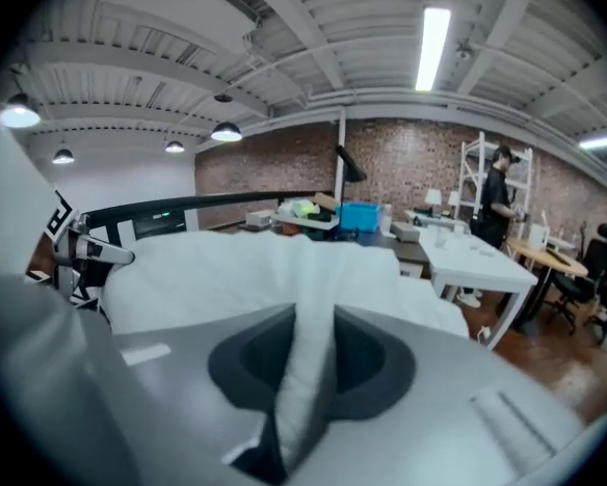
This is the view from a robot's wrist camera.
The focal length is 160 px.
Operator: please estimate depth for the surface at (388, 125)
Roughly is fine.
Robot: 203 cm
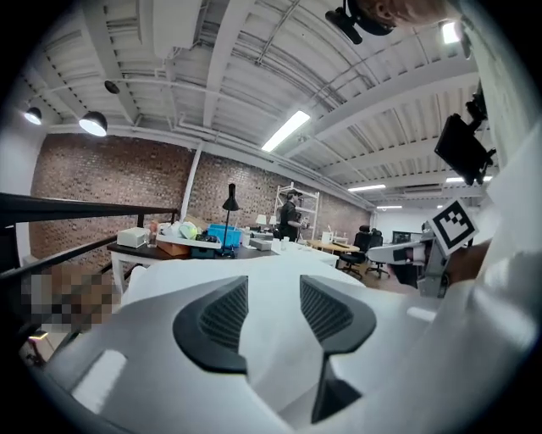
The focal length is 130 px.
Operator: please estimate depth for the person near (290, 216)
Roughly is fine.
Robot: 208 cm
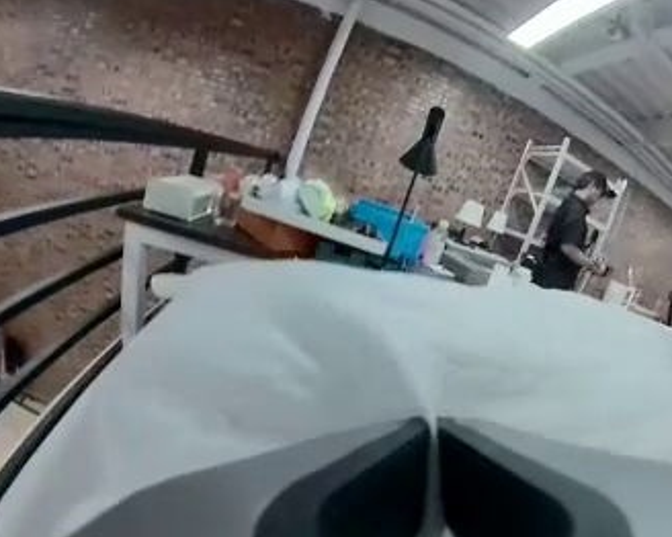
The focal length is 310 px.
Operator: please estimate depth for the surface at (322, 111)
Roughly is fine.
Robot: 272 cm
